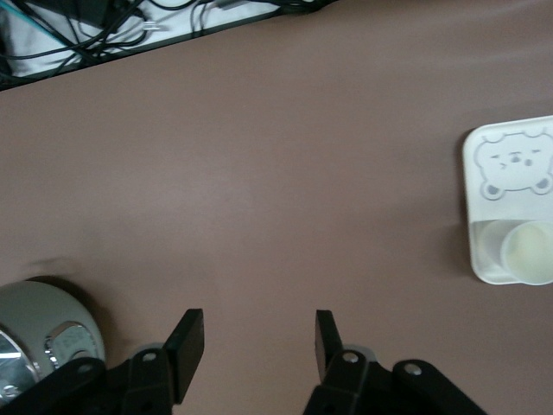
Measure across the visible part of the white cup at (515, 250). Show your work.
Real span ~ 7.0 cm
Edges: (515, 220), (515, 278)
Span in the image = 278 - 220 = 58 px
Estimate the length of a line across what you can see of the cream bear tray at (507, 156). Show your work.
Real span ~ 22.1 cm
Edges: (508, 122), (508, 283)
Span in the image = 283 - 122 = 161 px
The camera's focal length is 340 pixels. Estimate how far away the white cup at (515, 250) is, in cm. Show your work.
Depth = focal length * real span / span in the image = 340 * 7.0 / 58 = 41.0 cm
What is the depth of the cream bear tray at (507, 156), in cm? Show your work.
Depth = focal length * real span / span in the image = 340 * 22.1 / 161 = 46.7 cm
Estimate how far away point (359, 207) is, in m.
0.490
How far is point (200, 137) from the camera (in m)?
0.512
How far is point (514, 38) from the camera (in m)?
0.439
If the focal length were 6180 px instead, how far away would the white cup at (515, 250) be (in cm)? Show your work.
Depth = focal length * real span / span in the image = 6180 * 7.0 / 58 = 745.9 cm
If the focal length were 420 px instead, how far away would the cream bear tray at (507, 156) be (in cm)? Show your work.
Depth = focal length * real span / span in the image = 420 * 22.1 / 161 = 57.7 cm
